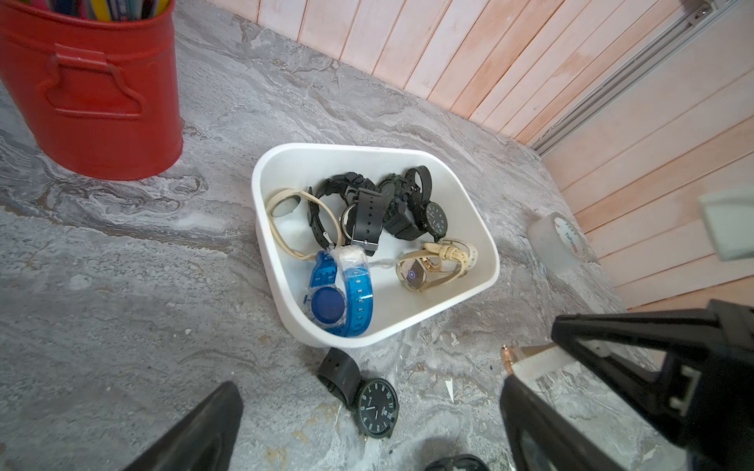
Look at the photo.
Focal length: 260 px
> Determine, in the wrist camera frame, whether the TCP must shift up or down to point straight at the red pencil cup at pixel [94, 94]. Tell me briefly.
Camera frame says up.
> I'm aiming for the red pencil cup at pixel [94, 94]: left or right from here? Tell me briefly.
Pretty sure it's left.
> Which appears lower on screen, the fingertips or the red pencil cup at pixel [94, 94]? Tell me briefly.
The fingertips are lower in the 2D image.
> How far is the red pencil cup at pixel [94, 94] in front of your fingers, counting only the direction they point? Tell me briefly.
About 108 millimetres along the axis.
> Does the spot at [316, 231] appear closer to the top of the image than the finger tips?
Yes.
